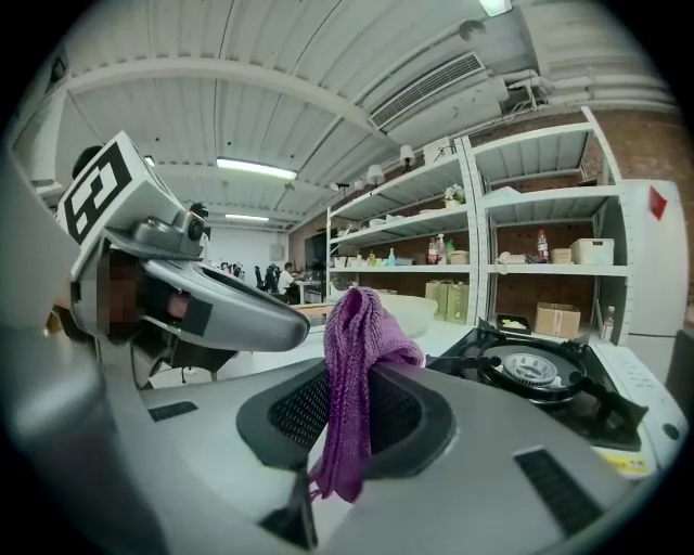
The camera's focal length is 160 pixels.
Pick the nearer of pixel column 371, row 308 and pixel column 409, row 167. Answer: Pixel column 371, row 308
Is it the case that the cloth at column 352, row 381 lies farther from the camera than pixel column 426, row 262? Write 1 for yes and 0 for no. Answer: 0
What distance is pixel column 485, row 268 from the camera at? Answer: About 871 mm
Depth reading at pixel column 308, row 159? Answer: About 2445 mm
Pixel column 371, row 308 from the cloth at column 352, row 381, distance? Answer: About 43 mm
